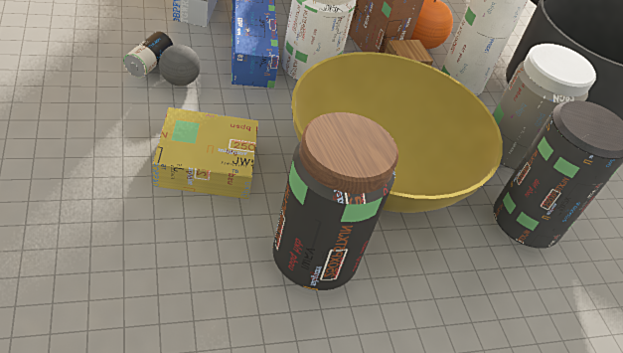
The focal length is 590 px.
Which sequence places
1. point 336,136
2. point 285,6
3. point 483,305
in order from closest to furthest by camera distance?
point 336,136
point 483,305
point 285,6

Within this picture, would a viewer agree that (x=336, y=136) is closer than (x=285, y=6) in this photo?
Yes

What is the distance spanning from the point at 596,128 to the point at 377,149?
0.194 meters

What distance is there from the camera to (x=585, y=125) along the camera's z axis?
45.8 cm

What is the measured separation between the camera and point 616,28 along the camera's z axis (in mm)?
726

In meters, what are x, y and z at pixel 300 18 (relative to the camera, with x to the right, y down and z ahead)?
(-0.011, -0.154, 0.578)

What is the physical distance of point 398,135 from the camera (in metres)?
0.591

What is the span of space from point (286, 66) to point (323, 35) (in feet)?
0.201

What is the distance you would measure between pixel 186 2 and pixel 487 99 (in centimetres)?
35.3

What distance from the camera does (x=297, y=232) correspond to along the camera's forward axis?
0.410 meters

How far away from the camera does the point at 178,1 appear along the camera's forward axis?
0.649 metres

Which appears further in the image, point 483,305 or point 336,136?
point 483,305

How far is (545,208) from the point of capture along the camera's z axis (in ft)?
1.604

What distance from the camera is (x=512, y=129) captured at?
56.6 cm

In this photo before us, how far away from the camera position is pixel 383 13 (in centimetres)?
64.1

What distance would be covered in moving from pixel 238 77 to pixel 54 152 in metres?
0.195

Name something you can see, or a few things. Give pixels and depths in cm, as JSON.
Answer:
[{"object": "ball", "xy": [179, 65], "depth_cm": 56.2}, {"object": "pot", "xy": [610, 38], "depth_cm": 73.5}, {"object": "can", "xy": [487, 26], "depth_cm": 59.9}, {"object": "battery", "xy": [146, 55], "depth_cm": 57.6}]

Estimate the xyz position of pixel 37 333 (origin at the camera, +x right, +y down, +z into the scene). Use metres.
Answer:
(-0.184, 0.105, 0.389)
